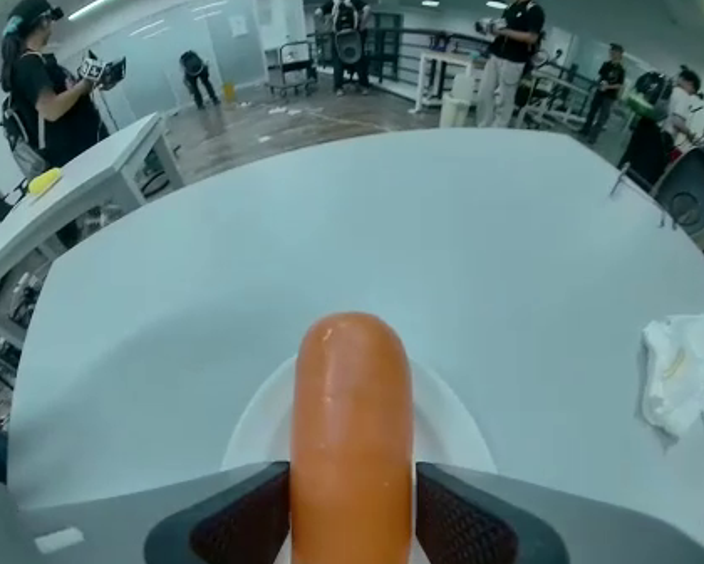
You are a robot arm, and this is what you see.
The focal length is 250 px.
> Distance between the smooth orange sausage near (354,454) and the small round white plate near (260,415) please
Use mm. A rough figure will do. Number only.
72
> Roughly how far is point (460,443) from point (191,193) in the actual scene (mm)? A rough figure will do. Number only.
355
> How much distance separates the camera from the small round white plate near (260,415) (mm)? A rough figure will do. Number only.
124
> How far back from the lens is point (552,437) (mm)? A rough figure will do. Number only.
101
